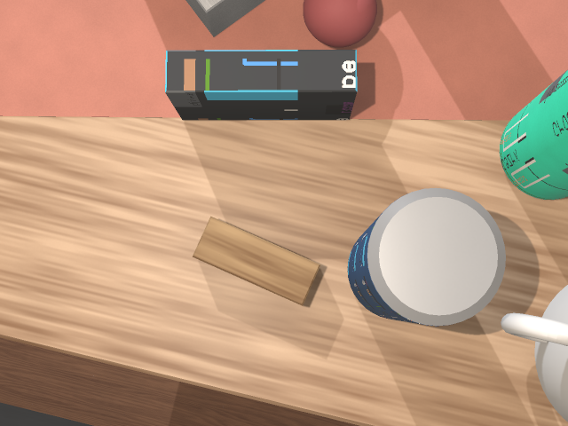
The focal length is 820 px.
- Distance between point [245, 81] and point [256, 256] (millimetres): 91
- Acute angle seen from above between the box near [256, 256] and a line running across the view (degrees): 24
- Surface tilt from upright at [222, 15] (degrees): 0
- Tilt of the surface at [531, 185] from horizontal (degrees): 90
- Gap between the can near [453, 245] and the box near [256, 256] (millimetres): 15
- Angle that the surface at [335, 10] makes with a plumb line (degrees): 67
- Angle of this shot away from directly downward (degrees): 6
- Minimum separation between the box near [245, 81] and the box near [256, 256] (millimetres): 56
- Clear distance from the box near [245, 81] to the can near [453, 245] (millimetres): 60
